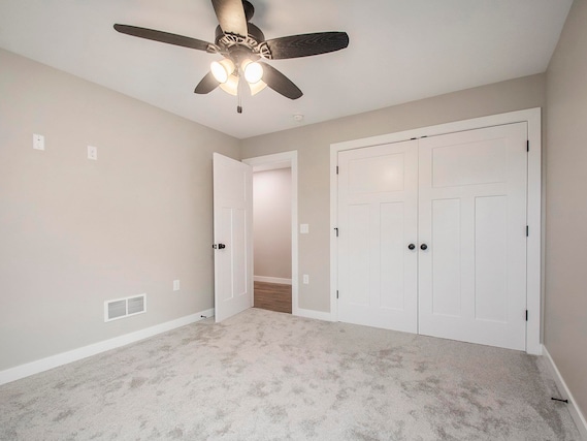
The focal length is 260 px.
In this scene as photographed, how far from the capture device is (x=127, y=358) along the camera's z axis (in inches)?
88.2

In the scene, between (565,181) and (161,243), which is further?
(161,243)

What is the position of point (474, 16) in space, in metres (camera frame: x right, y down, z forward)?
(1.11, -1.25, 1.51)

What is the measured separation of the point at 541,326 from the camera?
2.07 metres

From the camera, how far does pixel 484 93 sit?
2.27m

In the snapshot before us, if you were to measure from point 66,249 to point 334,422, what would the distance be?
94.1 inches

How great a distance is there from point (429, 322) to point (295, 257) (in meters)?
1.66

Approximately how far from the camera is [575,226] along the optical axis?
56.4 inches

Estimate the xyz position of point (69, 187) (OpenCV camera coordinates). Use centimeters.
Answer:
(-184, -27, 222)

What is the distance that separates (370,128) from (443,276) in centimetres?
173

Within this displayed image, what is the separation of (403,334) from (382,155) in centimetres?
191

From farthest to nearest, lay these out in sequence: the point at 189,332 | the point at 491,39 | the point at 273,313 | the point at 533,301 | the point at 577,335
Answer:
the point at 273,313 → the point at 189,332 → the point at 533,301 → the point at 491,39 → the point at 577,335

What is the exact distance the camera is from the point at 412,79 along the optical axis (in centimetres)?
218

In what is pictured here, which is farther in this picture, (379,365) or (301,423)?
(379,365)

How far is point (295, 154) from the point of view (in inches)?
130

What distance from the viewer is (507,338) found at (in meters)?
2.20

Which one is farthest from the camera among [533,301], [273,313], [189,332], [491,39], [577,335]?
[273,313]

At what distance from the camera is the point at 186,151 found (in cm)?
310

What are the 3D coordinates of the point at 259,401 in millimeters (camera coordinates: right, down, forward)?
(-206, 1138, 1629)

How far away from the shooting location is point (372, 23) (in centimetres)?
160

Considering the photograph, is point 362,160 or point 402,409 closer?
point 402,409

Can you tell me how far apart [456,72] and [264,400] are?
9.42 feet

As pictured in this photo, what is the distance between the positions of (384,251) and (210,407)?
2.07 metres
